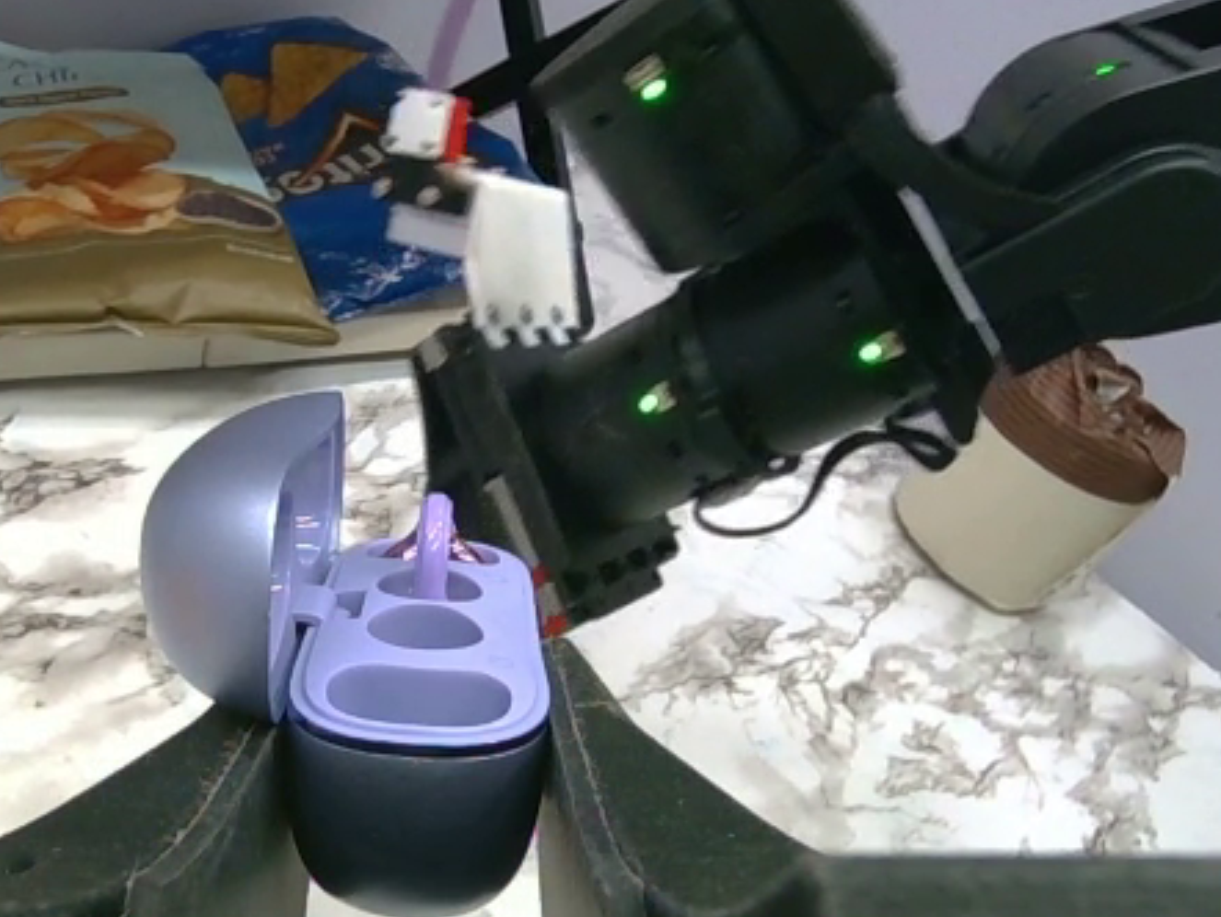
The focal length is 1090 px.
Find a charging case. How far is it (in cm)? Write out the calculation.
Pixel: (407, 702)
Endpoints: (222, 427), (517, 867)
Apparent size = sqrt((517 - 222)**2 + (867 - 427)**2) = 530 px
Real size ~ 5.5 cm
Distance from the camera = focal length * real size / apparent size = 1090 * 5.5 / 530 = 11.3 cm
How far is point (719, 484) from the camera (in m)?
0.31
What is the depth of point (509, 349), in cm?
32.3
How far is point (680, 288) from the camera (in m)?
0.30
